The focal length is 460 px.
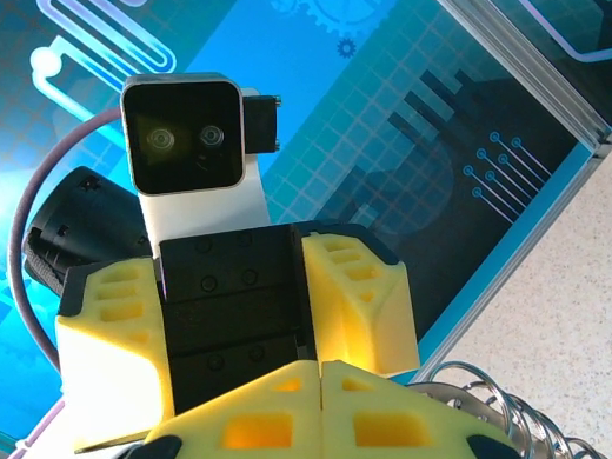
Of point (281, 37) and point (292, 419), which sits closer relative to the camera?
point (292, 419)

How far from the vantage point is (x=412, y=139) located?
2.511ft

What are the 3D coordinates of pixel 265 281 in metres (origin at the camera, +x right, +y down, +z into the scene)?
(-0.016, 0.021, 0.183)

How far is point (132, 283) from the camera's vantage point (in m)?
0.141

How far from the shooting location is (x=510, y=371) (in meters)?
0.630

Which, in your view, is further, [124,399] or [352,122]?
[352,122]

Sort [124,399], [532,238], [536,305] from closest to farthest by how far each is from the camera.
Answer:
[124,399] → [536,305] → [532,238]

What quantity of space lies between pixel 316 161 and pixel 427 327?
0.375m

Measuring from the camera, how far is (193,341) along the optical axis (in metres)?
0.176

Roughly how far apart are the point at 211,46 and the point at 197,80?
575 mm

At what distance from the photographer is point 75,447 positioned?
11.6 centimetres

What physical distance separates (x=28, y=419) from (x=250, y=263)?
798 mm

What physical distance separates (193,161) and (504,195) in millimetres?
754

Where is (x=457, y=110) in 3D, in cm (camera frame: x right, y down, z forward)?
(25.5, -20.2, 76.4)

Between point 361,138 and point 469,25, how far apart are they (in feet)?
0.823

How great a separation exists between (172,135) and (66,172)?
611 millimetres

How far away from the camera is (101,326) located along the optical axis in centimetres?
11.6

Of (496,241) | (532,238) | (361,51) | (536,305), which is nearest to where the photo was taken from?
(536,305)

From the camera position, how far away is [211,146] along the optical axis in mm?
174

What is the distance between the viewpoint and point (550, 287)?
65.8 centimetres

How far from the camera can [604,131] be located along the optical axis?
77.3 cm

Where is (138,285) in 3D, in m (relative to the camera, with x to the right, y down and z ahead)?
(-0.050, 0.017, 0.139)

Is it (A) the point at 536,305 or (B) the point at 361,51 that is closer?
(A) the point at 536,305
